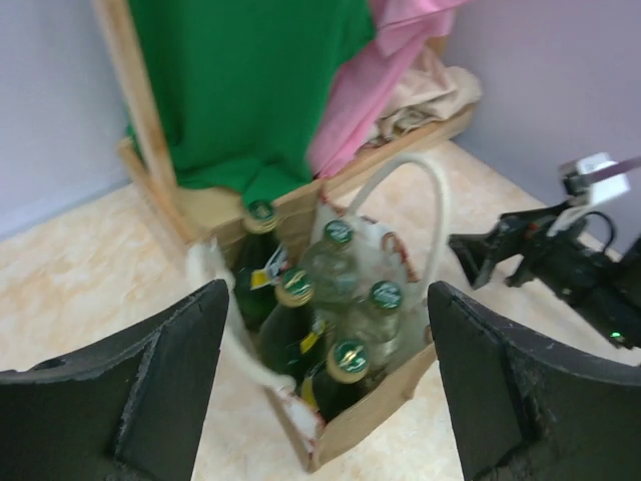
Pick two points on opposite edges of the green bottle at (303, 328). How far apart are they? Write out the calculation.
Actual size ≈ 5.4 cm
Endpoints: (268, 316), (324, 336)
Apparent size = √((324 − 268)² + (336 − 316)²) = 59 px
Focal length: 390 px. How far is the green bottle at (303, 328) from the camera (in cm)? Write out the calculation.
Depth = focal length × actual size ÷ apparent size = 390 × 5.4 ÷ 59 = 35.7 cm
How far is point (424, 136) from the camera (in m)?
0.653
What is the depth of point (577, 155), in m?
0.631
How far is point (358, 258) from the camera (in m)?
0.423
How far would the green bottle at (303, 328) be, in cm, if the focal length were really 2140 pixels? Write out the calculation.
Depth = focal length × actual size ÷ apparent size = 2140 × 5.4 ÷ 59 = 195.9 cm
